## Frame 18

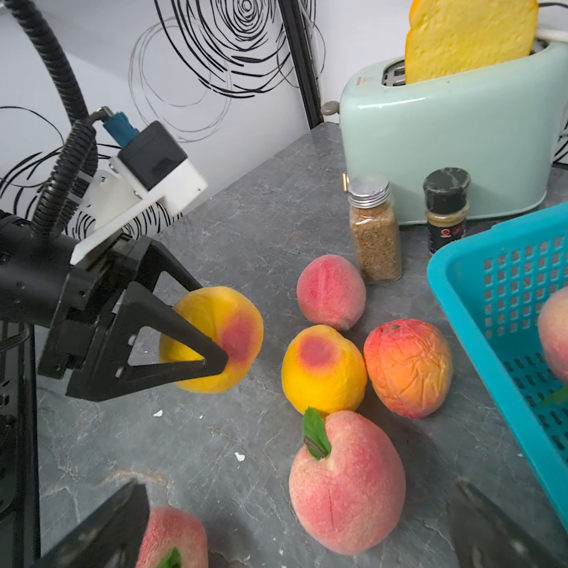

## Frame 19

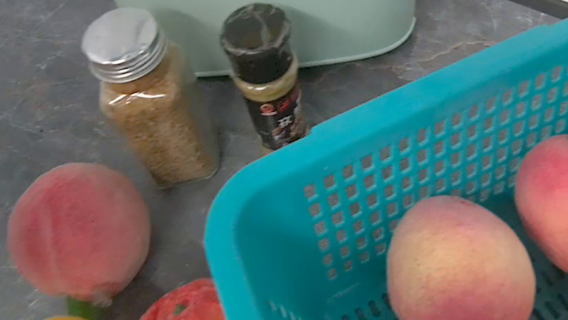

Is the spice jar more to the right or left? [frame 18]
right

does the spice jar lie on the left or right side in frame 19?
left

